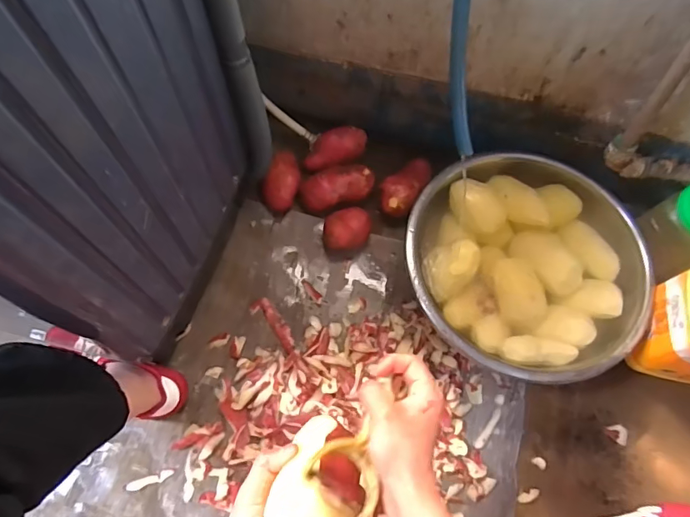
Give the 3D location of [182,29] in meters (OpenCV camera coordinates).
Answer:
(-0.167, -0.236, 0.493)

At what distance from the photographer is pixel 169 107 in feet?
1.69

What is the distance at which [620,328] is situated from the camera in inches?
28.85

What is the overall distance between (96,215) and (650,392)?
852mm

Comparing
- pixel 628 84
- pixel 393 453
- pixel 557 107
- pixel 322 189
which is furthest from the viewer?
pixel 322 189

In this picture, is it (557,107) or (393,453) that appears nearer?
(393,453)

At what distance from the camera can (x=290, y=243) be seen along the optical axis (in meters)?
0.88

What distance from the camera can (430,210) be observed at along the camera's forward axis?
804 millimetres

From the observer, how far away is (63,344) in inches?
29.87

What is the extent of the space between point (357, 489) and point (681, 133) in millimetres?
712

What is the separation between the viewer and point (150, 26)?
439 mm

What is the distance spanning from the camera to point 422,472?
363 mm

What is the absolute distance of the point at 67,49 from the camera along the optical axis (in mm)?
354

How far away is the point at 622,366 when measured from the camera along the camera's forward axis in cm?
79.6

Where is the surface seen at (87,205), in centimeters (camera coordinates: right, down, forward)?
(-23.7, -4.9, 43.9)

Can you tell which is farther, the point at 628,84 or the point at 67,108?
the point at 628,84

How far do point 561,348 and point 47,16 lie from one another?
72.0 cm

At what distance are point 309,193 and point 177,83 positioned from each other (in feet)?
1.25

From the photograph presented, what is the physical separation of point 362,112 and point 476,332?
438 mm

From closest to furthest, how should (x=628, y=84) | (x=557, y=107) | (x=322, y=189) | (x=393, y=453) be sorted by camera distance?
(x=393, y=453) → (x=628, y=84) → (x=557, y=107) → (x=322, y=189)

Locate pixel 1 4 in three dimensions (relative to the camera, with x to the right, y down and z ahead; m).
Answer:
(-0.212, -0.157, 0.294)

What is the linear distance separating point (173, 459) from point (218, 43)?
1.949 ft
